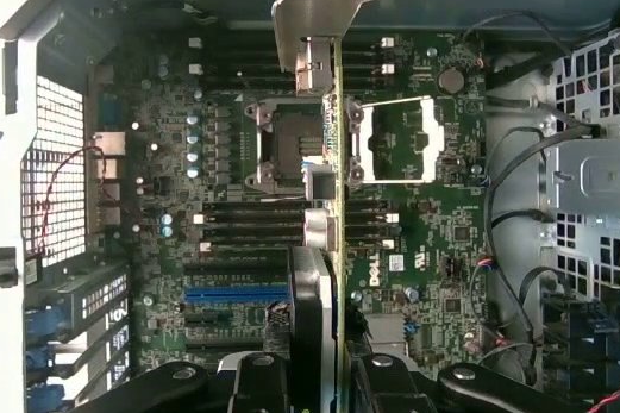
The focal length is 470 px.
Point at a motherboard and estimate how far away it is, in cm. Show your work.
Location: (224, 141)
Edge pixels: (123, 200), (481, 203)
Size in the image = sqrt((481 - 123)^2 + (203 - 200)^2) = 358 px
Physical size: about 28.5 cm
Distance = focal length * physical size / size in the image = 470 * 28.5 / 358 = 37.4 cm
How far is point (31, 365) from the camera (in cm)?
24.7
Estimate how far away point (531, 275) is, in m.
0.360
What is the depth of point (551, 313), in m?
0.327
